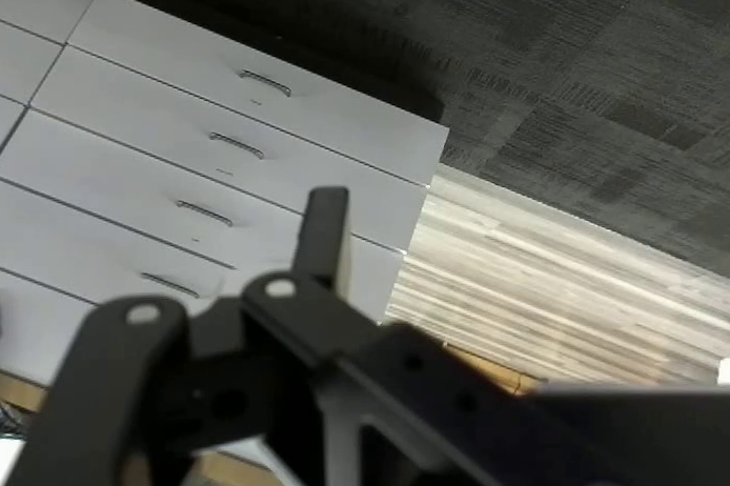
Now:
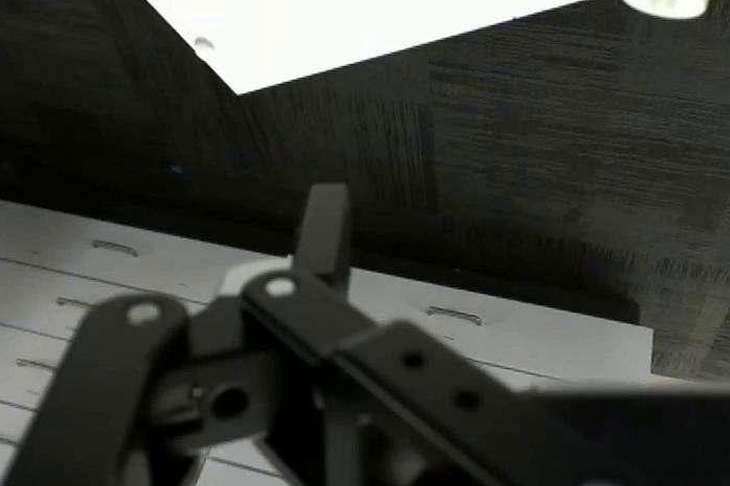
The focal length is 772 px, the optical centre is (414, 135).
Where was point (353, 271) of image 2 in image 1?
[171, 19]
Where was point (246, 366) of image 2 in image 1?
on the gripper
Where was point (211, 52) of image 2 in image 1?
out of view
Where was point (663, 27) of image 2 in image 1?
out of view
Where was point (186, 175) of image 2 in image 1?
out of view
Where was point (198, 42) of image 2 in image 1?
out of view
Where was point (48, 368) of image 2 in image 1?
out of view
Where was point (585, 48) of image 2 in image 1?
out of view
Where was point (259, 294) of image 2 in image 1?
on the gripper
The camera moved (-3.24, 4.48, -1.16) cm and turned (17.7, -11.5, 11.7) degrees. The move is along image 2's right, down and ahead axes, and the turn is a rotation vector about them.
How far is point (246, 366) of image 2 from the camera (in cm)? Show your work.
Same point in image 1: it moves with the camera, so can't triangulate
Depth ≈ 11.2 cm
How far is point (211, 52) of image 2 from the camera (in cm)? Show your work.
Same point in image 1: out of view, so can't triangulate
Depth ≈ 40.3 cm
